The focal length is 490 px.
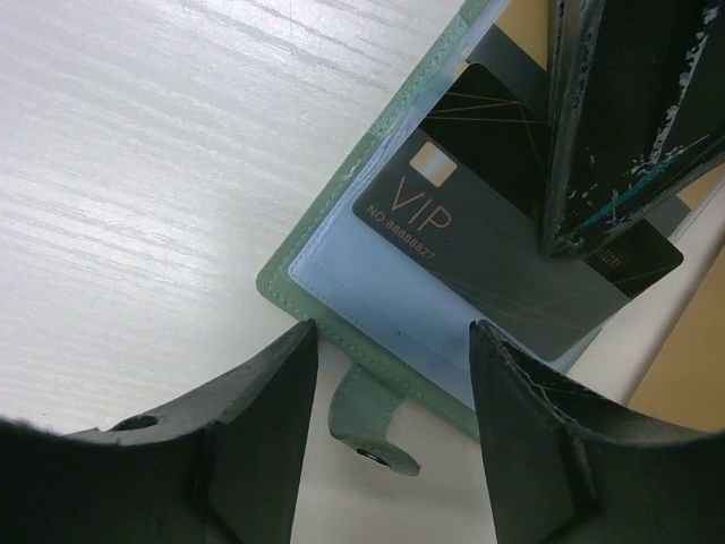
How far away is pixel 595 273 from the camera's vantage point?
143 mm

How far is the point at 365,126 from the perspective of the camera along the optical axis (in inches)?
5.78

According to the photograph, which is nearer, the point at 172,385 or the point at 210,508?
the point at 210,508

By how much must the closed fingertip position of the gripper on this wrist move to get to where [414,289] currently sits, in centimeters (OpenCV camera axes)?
(0.7, -1.2, 0.0)

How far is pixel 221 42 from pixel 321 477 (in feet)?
0.449

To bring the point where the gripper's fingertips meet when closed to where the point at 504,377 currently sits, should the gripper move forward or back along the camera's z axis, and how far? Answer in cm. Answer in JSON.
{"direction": "back", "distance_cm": 5.0}

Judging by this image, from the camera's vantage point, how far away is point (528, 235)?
0.462 feet

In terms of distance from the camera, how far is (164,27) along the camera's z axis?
13.7cm

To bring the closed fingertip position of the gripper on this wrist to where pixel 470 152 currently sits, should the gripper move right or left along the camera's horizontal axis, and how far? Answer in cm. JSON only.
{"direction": "right", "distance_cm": 2.1}

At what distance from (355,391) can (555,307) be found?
0.225 ft

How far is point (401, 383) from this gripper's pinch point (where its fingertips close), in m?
0.021

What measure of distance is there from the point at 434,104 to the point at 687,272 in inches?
4.45

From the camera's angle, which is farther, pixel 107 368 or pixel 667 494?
pixel 107 368

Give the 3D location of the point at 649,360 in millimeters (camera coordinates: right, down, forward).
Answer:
(105, 33, 171)

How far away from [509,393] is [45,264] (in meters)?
0.130

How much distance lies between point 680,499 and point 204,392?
0.077 m

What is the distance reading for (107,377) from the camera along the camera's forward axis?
0.493 ft

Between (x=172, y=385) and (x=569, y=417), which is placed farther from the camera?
(x=172, y=385)

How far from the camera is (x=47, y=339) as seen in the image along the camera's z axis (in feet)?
0.481

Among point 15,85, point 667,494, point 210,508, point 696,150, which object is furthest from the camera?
point 15,85

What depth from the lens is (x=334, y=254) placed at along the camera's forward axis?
0.479 ft

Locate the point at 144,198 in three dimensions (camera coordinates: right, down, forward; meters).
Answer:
(-0.062, -0.021, 0.143)

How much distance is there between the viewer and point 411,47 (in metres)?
0.145

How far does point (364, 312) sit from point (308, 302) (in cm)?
1.7

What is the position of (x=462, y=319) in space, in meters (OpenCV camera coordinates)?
(0.032, 0.015, 0.153)

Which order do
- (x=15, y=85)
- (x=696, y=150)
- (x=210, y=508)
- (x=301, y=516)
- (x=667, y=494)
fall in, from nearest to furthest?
(x=667, y=494) < (x=210, y=508) < (x=696, y=150) < (x=15, y=85) < (x=301, y=516)

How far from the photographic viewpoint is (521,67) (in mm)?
129
